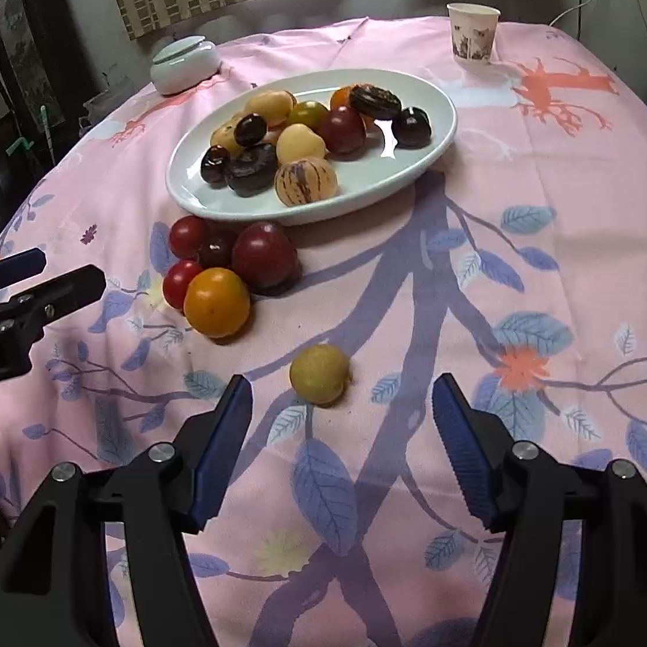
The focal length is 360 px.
From the camera's view, which side of the small dull-yellow round fruit at column 319, row 374 faces away from the glossy orange tomato-like fruit at column 216, row 302, left or right, so a sideways reach there won't hit the glossy orange tomato-like fruit at column 216, row 302?
(A) right
(B) left
(A) right
A person stands across from the camera looking straight at it. To that person, is the small dull-yellow round fruit at column 319, row 374 on the left or right side of the glossy orange tomato-like fruit at column 216, row 302?
(A) right
(B) left
(B) left
